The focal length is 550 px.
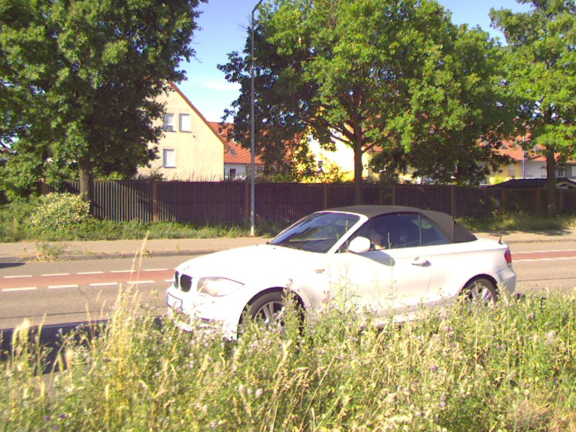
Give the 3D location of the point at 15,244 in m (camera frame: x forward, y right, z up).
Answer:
(15.45, -7.85, -0.79)

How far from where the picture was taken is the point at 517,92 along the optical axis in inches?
1013

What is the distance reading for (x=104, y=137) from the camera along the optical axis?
18.5 meters

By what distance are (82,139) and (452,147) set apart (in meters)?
17.3

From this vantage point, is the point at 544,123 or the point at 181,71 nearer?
the point at 181,71

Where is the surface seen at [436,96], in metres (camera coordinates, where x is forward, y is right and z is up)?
(18.69, 5.05, 3.95)

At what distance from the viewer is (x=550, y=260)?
1405 cm

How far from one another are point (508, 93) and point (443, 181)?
5643 millimetres

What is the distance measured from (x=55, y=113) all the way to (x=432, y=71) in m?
12.7

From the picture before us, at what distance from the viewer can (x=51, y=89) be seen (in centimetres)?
1467

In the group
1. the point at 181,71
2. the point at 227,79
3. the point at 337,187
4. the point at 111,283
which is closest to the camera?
the point at 111,283

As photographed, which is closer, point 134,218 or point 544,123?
point 134,218

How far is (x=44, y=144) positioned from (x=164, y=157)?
2120 cm

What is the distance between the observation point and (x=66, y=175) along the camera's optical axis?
68.5ft

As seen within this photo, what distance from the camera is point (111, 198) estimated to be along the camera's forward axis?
20465mm

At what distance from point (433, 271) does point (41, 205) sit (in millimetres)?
15651

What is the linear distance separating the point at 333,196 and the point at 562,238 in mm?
9549

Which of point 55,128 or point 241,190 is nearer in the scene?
point 55,128

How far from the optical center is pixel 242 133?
77.8ft

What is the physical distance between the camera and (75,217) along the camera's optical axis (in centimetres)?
1806

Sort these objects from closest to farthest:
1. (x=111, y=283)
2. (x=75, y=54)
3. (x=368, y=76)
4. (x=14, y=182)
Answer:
(x=111, y=283) < (x=75, y=54) < (x=14, y=182) < (x=368, y=76)

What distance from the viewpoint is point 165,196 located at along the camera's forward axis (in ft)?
70.6

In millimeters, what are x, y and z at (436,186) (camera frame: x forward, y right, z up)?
(28681, 7703, 1507)
